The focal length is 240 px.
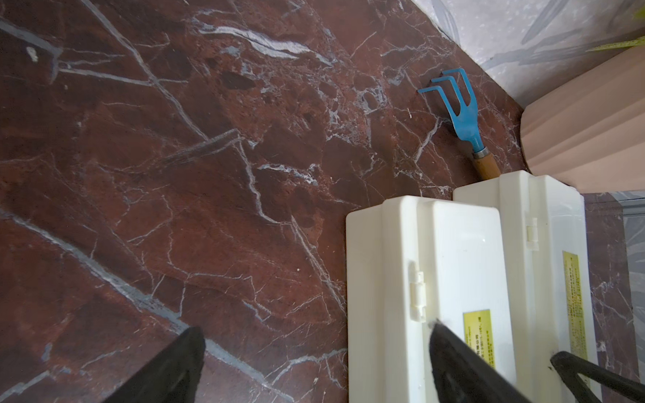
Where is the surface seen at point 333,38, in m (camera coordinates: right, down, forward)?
(0.012, -0.162, 0.259)

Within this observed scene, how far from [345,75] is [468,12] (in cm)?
26.3

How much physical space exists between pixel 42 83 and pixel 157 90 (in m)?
0.060

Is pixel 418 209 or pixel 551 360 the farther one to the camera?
pixel 551 360

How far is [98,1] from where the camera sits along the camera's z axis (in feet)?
0.532

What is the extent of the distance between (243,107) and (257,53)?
52 mm

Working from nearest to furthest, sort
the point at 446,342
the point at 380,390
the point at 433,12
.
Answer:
the point at 446,342
the point at 380,390
the point at 433,12

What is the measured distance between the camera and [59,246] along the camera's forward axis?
136mm

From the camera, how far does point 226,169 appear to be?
0.187 meters

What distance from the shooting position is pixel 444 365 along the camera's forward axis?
85 mm

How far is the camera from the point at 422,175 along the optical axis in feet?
0.967

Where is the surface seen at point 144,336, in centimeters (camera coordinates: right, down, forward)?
(-11.2, 7.9, 14.9)

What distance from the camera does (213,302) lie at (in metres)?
0.170

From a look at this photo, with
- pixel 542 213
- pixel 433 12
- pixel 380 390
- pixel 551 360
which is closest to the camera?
pixel 380 390

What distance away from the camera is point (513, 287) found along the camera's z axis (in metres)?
0.235

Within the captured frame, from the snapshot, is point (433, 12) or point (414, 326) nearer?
point (414, 326)

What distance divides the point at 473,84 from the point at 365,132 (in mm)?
240

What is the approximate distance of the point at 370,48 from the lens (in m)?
0.283

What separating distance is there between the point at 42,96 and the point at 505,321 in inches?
13.14

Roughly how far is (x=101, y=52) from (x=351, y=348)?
278mm

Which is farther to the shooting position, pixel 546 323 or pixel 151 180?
pixel 546 323

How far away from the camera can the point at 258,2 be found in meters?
0.222

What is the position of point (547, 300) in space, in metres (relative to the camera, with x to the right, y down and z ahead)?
(0.197, 0.082, 0.220)
